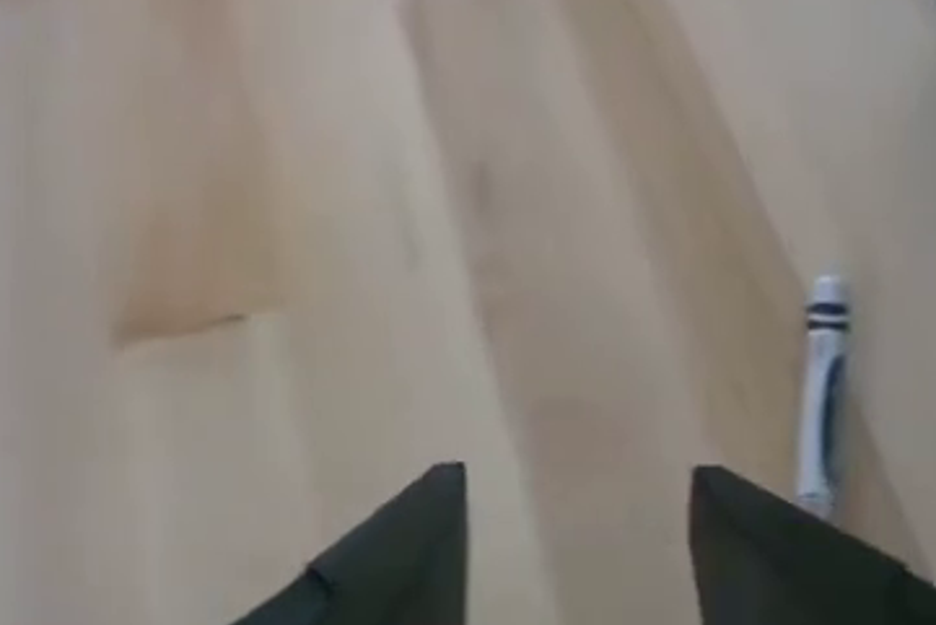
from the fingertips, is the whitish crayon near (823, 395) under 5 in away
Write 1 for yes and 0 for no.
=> 1
